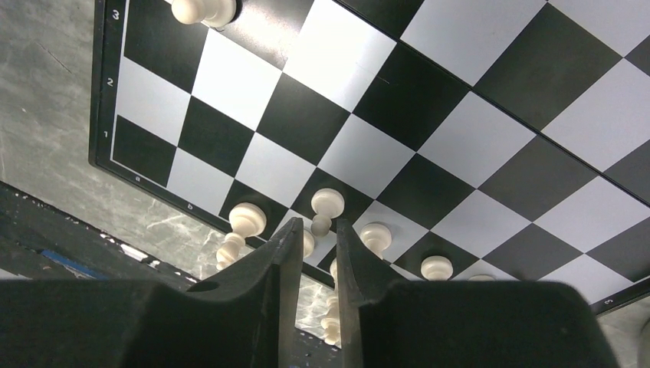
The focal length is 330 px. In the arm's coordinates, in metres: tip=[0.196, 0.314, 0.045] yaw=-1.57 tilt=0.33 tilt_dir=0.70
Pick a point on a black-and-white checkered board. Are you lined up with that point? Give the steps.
Black-and-white checkered board: pixel (484, 151)
Spot straight below the gripper: (323, 209)
Error right in the image ~ 0.064 m
Error up in the image ~ 0.035 m
Image right, in the arm's axes = (cos(yaw), sin(yaw)) = (cos(-1.57), sin(-1.57)) = (0.001, -1.000)
Image up, in the arm's axes = (-sin(yaw), cos(yaw)) = (1.000, 0.001)
Move = error right * image right + error up * image up = 0.064 * (0.001, -1.000) + 0.035 * (1.000, 0.001) = (0.035, -0.064) m
Goal = tip + move = (0.196, 0.314) + (0.035, -0.064) = (0.231, 0.250) m
Distance to move = sqrt(0.035**2 + (-0.064)**2) = 0.073 m
Lined up (within 0.02 m)? 0.073 >= 0.02, so no
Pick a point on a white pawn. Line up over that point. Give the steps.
White pawn: pixel (247, 218)
Spot straight below the gripper: (323, 209)
Error right in the image ~ -0.040 m
Error up in the image ~ -0.012 m
Image right, in the arm's axes = (cos(yaw), sin(yaw)) = (cos(-1.57), sin(-1.57)) = (0.001, -1.000)
Image up, in the arm's axes = (-sin(yaw), cos(yaw)) = (1.000, 0.001)
Move = error right * image right + error up * image up = -0.040 * (0.001, -1.000) + (-0.012) * (1.000, 0.001) = (-0.012, 0.040) m
Goal = tip + move = (0.196, 0.314) + (-0.012, 0.040) = (0.184, 0.354) m
Distance to move = sqrt((-0.012)**2 + 0.040**2) = 0.042 m
Lined up before moving (within 0.02 m)? 0.042 >= 0.02, so no
